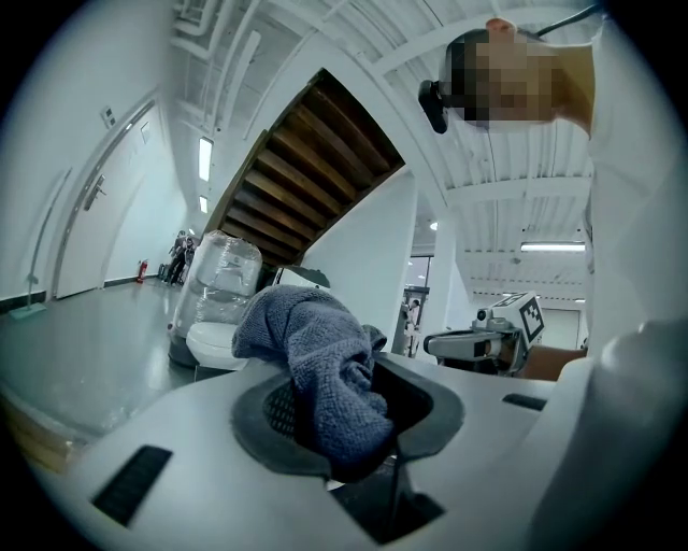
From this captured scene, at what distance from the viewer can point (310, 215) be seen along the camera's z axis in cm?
193.2

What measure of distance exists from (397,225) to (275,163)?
1.356 metres

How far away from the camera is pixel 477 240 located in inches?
95.81

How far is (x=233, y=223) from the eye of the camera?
183.5 cm

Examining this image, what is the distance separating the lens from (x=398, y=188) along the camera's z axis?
1.643 metres

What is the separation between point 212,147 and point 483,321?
306.0 centimetres

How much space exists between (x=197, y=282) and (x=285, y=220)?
50.49 inches

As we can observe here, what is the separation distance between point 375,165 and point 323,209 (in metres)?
0.814

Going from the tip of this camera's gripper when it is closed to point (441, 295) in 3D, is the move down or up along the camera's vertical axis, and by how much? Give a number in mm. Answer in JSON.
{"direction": "down", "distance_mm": 200}

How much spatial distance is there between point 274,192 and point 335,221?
0.808m

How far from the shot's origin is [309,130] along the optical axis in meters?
1.186

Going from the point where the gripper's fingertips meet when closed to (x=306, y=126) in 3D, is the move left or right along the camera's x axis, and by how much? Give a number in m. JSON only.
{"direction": "left", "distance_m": 0.339}

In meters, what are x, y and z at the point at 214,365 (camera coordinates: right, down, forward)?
(-0.713, 0.505, 0.684)

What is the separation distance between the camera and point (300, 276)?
1.457 meters

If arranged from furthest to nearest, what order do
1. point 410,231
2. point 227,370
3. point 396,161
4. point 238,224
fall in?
point 238,224, point 396,161, point 410,231, point 227,370

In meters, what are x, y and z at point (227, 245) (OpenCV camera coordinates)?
(-0.886, -0.214, 1.074)

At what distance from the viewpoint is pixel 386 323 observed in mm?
1267

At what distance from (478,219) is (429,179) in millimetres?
1276

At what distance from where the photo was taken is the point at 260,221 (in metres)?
1.912

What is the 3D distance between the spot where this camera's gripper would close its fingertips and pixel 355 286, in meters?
1.489

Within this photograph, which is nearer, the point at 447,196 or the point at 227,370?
the point at 227,370

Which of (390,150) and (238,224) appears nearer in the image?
(390,150)

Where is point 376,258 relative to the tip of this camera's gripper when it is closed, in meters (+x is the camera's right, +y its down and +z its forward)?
(0.310, -0.200, 1.429)

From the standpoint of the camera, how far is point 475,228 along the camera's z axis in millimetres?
2199

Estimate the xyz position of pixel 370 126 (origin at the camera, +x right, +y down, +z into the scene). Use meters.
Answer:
(0.258, -1.432, 1.241)

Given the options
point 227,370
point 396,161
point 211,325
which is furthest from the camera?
point 396,161
